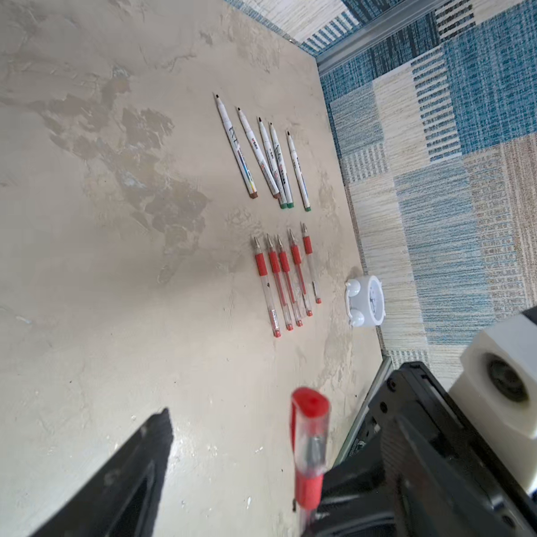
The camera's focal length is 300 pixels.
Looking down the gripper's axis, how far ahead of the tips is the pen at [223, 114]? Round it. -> 38 cm ahead.
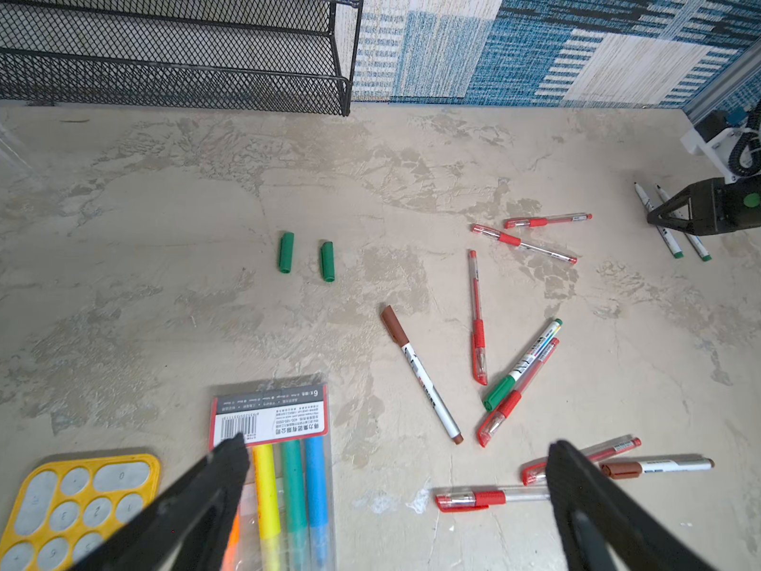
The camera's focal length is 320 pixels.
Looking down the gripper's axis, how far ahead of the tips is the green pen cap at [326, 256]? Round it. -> 26 cm ahead.
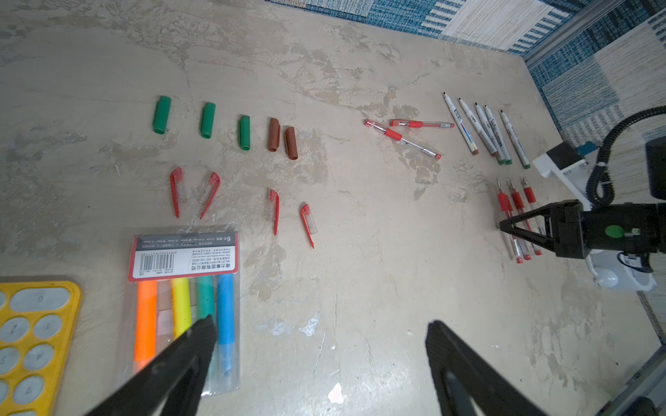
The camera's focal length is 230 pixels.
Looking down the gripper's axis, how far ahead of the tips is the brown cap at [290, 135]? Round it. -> 25 cm ahead.
